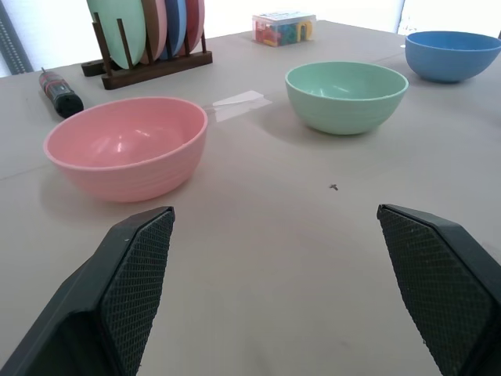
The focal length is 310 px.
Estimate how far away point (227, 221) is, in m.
0.253
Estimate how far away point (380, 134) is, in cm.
35.6
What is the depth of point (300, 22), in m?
0.701
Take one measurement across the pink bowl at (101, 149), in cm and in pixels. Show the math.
Physical span: about 12.6 cm
Edges: (44, 149), (203, 149)
Span in pixels = 203 - 44 = 159 px
